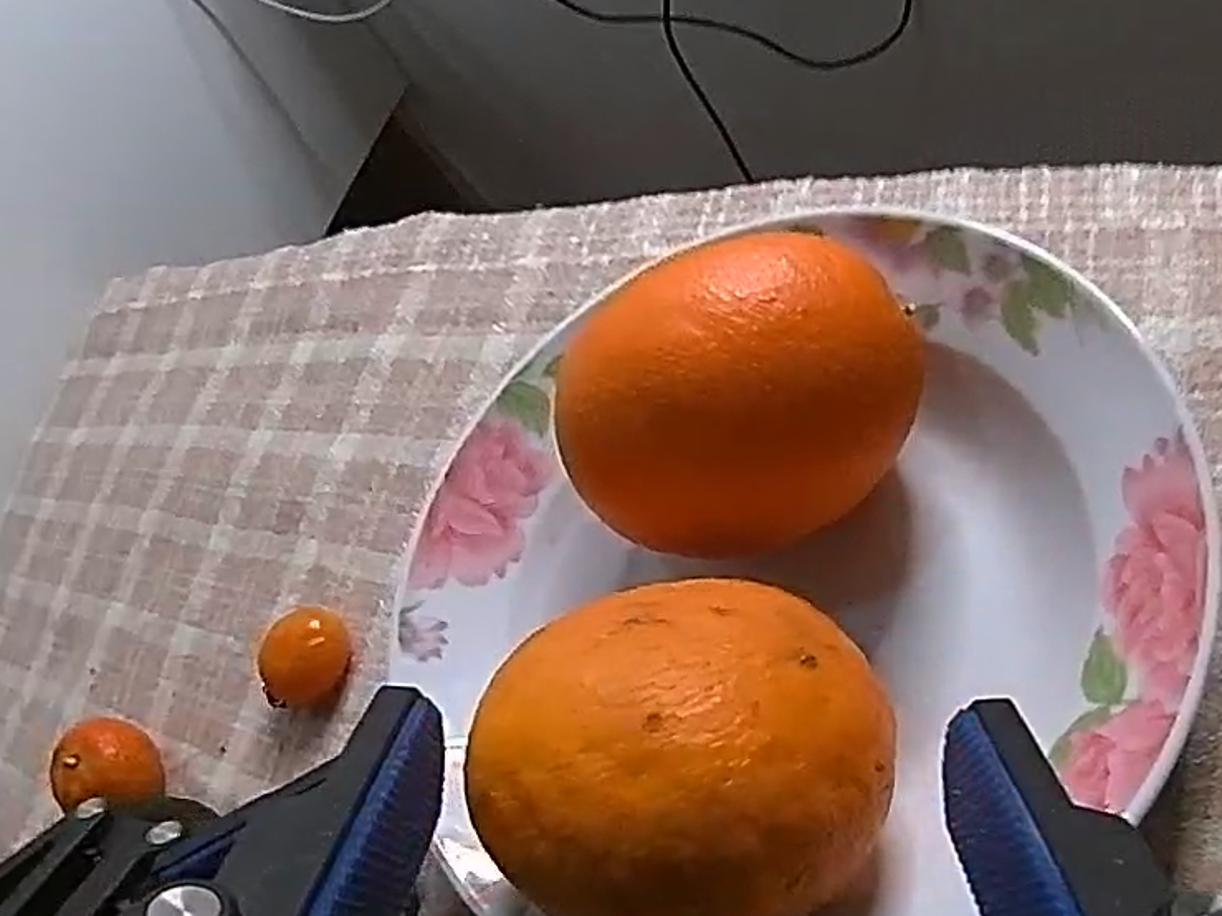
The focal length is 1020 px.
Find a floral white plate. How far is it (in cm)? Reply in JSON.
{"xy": [1040, 548], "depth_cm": 19.5}
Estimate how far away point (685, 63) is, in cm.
60.4
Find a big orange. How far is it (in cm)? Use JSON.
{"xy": [738, 399], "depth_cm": 18.4}
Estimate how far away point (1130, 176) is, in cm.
24.6
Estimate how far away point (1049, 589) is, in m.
0.189
